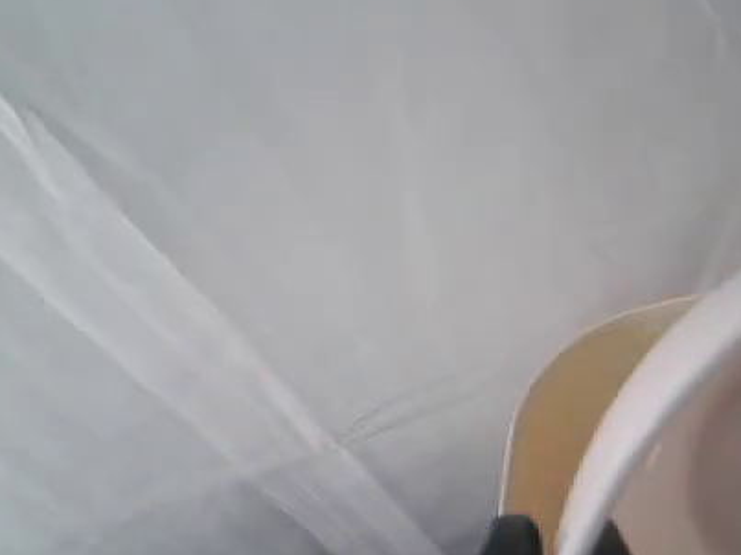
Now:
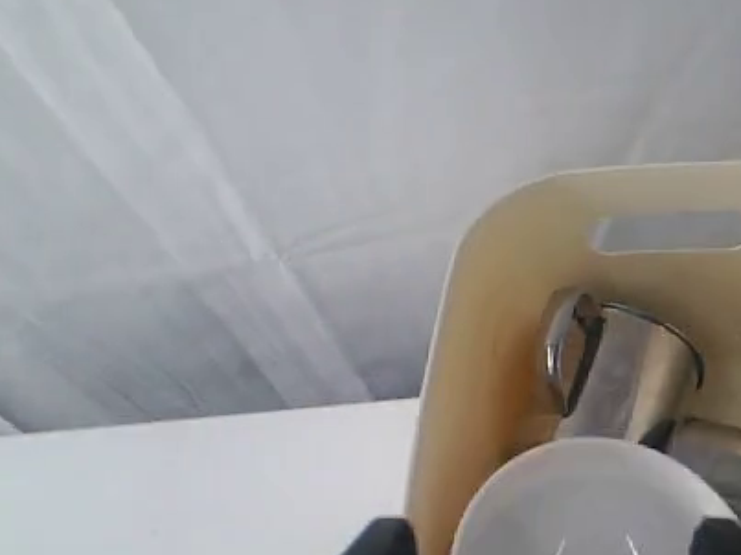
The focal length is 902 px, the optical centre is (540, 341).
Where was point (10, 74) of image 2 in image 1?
[33, 303]
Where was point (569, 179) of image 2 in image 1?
[632, 316]
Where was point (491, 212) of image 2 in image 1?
[549, 368]
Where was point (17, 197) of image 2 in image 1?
[63, 425]
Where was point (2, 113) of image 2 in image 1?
[33, 342]
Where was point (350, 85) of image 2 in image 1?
[380, 253]
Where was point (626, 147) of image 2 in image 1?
[694, 266]
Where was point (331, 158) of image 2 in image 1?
[375, 332]
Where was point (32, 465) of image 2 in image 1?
out of view
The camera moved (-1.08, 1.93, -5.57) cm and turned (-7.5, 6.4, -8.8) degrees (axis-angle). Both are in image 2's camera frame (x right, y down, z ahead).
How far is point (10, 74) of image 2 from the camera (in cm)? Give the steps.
In image 1: (33, 303)
Lens distortion: small
Corrected for the turn = (33, 303) rotated by (7.5, -6.4, 8.8) degrees = (-99, 83)
Parallax in x = -99 − 10 = -109 px
Pixels from centre = -99 − 540 = -639 px
Depth = (focal length × move right − pixels from centre × move ahead) ÷ parallax = (902 × (-1.08) − (-639) × (-5.57)) ÷ (-109) = (-974.16 − 3559.23) ÷ (-109) = -4533.39 ÷ (-109) = 41.6 cm
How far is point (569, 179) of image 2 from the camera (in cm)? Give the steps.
In image 1: (632, 316)
Lens distortion: small
Corrected for the turn = (632, 316) rotated by (7.5, -6.4, 8.8) degrees = (544, 204)
Parallax in x = 544 − 569 = -25 px
Pixels from centre = 544 − 540 = 4 px
Depth = (focal length × move right − pixels from centre × move ahead) ÷ parallax = (902 × (-1.08) − 4 × (-5.57)) ÷ (-25) = (-974.16 − (-22.28)) ÷ (-25) = -951.88 ÷ (-25) = 38.1 cm
